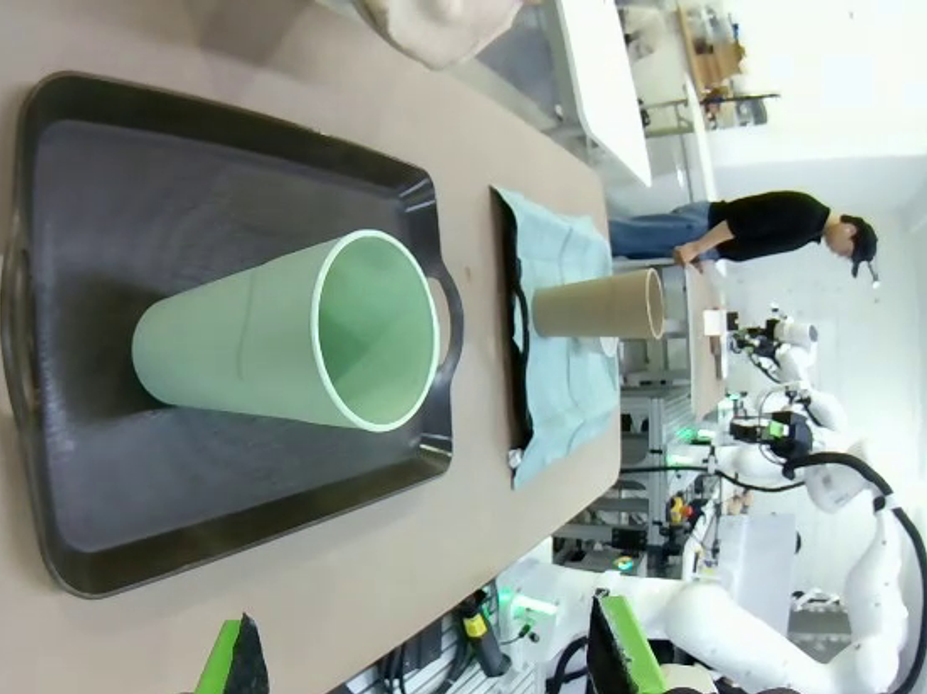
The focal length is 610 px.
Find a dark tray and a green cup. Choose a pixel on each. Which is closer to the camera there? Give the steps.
Dark tray: at (150, 192), depth ≈ 34.0 cm
Green cup: at (282, 357), depth ≈ 24.0 cm
Comparison: 24.0 < 34.0
Closer to the camera: green cup
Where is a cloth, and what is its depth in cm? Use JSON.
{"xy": [570, 379], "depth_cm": 87.9}
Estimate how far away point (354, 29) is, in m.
0.494
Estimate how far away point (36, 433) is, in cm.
27.5
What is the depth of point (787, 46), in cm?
297.4
